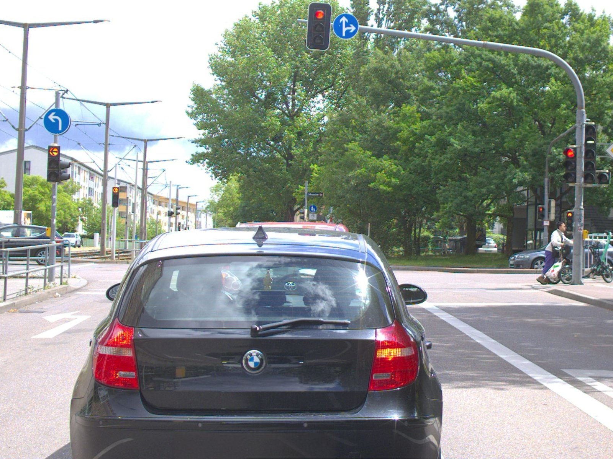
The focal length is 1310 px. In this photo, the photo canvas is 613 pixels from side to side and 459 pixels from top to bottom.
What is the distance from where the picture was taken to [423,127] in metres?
65.8

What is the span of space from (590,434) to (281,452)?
170 inches

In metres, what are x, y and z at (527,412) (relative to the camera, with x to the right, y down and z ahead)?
(1.74, 1.43, 10.30)

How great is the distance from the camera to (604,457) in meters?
8.35

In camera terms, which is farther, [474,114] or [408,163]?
[408,163]

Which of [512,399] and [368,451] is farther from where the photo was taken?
[512,399]

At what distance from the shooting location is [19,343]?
15437 mm

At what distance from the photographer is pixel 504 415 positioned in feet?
33.0

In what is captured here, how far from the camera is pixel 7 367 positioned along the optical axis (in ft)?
42.2

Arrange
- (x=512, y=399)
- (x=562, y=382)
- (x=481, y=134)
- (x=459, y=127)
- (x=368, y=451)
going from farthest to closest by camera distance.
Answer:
(x=459, y=127) → (x=481, y=134) → (x=562, y=382) → (x=512, y=399) → (x=368, y=451)

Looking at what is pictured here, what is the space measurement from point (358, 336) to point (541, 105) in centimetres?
5401

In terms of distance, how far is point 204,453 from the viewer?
5.48 m

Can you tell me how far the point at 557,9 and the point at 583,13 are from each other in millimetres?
1779

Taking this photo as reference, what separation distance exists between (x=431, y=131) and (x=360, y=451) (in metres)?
60.6

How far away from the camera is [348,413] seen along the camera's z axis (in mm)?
5471

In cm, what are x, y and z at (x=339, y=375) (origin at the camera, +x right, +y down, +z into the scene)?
(14, 61, 551)

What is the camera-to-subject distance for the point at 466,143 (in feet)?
184

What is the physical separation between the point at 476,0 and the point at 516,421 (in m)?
65.5

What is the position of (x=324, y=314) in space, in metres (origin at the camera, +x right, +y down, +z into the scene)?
(0.08, 0.39, 6.11)

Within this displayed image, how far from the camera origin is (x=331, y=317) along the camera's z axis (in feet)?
19.7

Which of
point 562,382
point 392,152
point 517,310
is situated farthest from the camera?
point 392,152

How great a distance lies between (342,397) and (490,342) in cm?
1093

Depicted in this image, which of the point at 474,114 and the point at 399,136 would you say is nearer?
the point at 474,114
